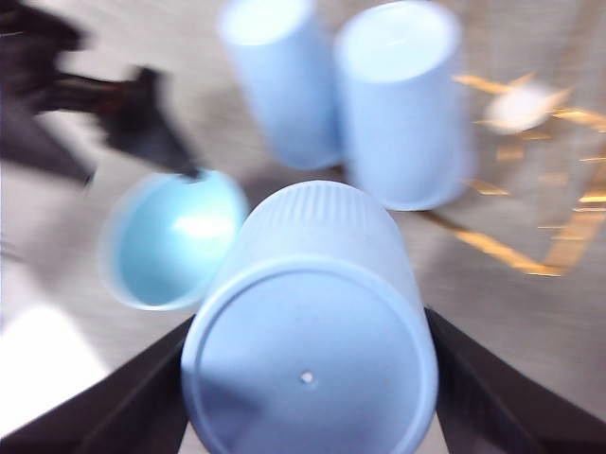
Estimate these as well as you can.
depth from camera for the point at (x=321, y=287)
Tell me briefly.
Looking through the camera, the point at (x=321, y=287) is about 3.3 in away.

9.9 in: is the point at (x=192, y=218) farther than that from the camera? True or false?
true

How far is it from the point at (x=520, y=320) over to the point at (x=364, y=316)? Tell me briefly.
Measured in 3D, the distance from the point at (x=520, y=320) to the point at (x=364, y=316) is 9.0 in.

In this image, is the point at (x=249, y=352) over 2 in away from the camera? True or false?
true

Distance of the point at (x=575, y=246) from the lens? Tell me briefly.
The point at (x=575, y=246) lies at roughly 11.0 in from the camera.

